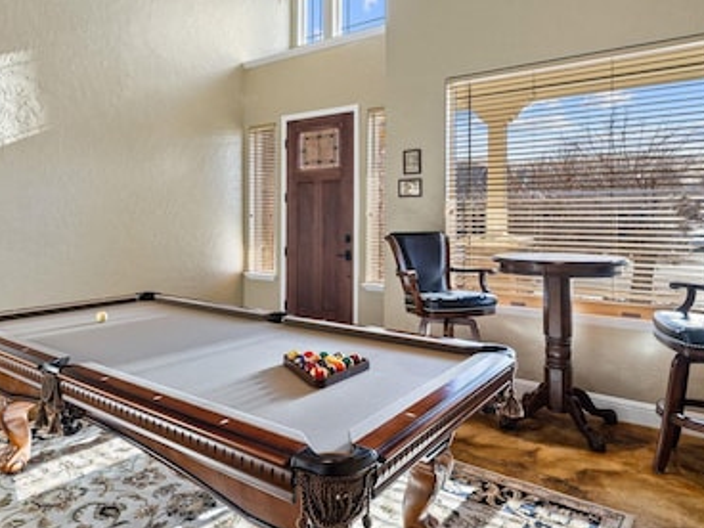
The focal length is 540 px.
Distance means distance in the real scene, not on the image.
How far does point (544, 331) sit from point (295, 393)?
2309 millimetres

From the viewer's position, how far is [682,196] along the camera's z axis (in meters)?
3.42

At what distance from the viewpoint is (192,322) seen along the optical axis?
8.58ft

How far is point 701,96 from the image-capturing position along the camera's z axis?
3342 millimetres

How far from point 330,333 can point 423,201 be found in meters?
2.14

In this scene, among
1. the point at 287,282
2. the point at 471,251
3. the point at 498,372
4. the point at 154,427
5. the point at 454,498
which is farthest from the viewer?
the point at 287,282

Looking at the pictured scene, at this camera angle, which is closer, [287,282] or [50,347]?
[50,347]

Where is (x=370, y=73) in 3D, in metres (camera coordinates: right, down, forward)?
(0.15, -1.85, 5.22)

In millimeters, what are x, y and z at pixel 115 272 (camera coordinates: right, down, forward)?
(-2196, 79, 4790)

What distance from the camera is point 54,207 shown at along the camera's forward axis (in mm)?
4292

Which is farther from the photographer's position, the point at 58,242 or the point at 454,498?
the point at 58,242

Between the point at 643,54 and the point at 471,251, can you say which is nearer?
the point at 643,54

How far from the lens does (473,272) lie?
3853 mm

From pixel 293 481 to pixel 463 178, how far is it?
3.32 m

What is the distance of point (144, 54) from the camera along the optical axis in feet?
16.1

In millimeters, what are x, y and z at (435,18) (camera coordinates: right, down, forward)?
(610, -1865, 4117)

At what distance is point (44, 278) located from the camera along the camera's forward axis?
13.9 feet

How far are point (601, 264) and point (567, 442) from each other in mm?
1004

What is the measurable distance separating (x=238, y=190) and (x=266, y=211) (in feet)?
1.32

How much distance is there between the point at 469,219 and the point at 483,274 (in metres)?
0.49

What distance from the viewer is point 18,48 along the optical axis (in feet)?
13.0

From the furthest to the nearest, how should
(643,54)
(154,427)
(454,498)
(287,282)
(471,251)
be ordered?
(287,282) → (471,251) → (643,54) → (454,498) → (154,427)

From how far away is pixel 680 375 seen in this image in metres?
2.86
